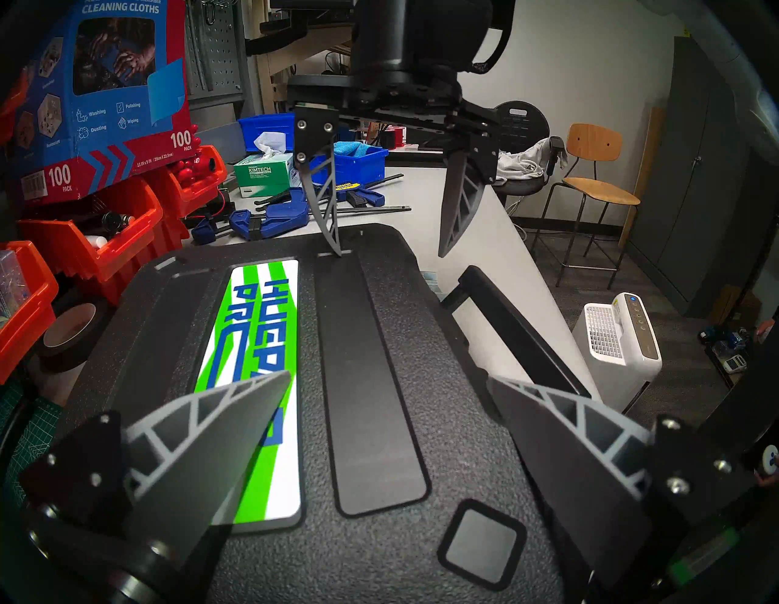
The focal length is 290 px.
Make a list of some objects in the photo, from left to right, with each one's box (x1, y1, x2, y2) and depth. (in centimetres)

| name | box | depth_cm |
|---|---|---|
| orange plastic bin | [143, 145, 227, 218] | 32.2 |
| green tissue box | [234, 153, 300, 198] | 61.9 |
| blue plastic bin | [238, 113, 294, 153] | 64.9 |
| blue plastic bin | [310, 147, 389, 185] | 65.1 |
| black office chair | [493, 100, 564, 206] | 174.7 |
| wooden stool | [541, 123, 640, 289] | 172.0 |
| white air purifier | [572, 293, 662, 413] | 95.9 |

